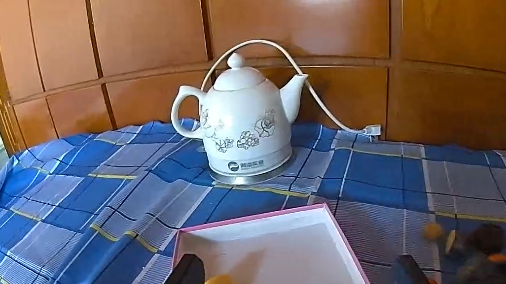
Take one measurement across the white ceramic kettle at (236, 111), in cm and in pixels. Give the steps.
Physical span ≈ 19.1 cm
Endpoints: (216, 178), (251, 67)
Span in pixels = √((251 - 216)² + (178 - 67)²) = 116 px
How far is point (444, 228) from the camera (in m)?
0.363
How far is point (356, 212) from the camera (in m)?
0.399
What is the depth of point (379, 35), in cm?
50.4
